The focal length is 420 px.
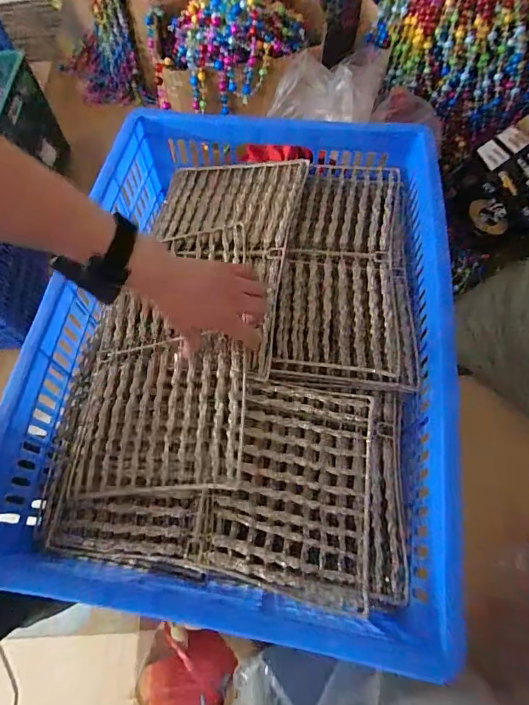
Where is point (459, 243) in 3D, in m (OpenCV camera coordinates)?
(0.627, -0.354, 1.373)

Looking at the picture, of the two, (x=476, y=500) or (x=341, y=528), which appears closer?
(x=341, y=528)

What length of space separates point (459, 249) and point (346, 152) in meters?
0.88

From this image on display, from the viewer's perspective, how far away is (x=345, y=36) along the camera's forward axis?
1374 millimetres

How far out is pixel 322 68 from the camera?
3.784ft

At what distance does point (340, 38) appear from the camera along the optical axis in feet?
4.53

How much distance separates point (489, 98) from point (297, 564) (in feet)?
4.73

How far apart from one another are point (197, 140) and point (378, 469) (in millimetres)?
563

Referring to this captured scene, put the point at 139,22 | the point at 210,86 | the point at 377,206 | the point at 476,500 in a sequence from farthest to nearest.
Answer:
the point at 139,22 > the point at 476,500 > the point at 210,86 > the point at 377,206

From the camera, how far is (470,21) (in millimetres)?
1155

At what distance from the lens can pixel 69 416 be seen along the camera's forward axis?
557 mm

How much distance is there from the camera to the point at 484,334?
1.38 m

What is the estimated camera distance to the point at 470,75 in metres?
1.22

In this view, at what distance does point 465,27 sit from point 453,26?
0.04m

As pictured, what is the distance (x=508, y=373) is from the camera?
1311 mm

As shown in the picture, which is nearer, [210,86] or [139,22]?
[210,86]

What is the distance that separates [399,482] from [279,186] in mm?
432

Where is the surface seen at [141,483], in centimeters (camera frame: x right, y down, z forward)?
(-14.4, 15.0, 48.9)

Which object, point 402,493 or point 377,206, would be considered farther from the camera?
point 377,206

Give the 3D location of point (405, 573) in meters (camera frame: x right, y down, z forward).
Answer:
(0.144, 0.227, 0.457)

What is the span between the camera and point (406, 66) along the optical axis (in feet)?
4.12

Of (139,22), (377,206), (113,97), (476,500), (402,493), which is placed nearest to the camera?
(402,493)

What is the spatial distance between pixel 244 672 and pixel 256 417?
1.837ft
